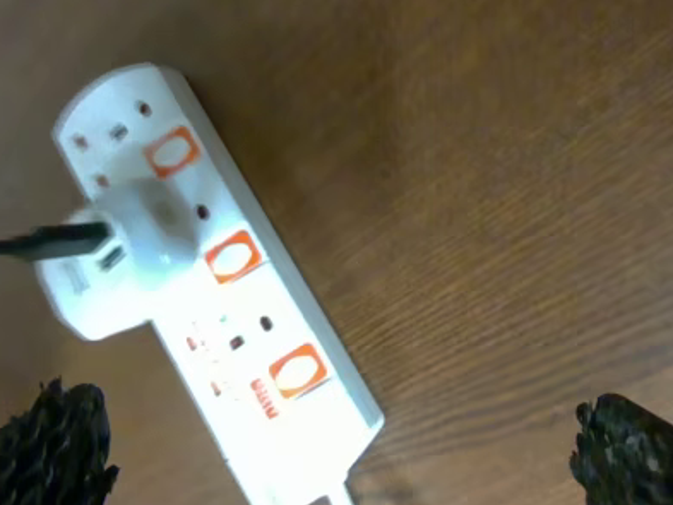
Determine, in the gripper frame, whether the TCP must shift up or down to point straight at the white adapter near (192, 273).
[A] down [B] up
A
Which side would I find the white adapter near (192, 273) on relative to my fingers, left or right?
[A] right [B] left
B
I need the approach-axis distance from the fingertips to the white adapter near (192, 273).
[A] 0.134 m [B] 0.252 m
A
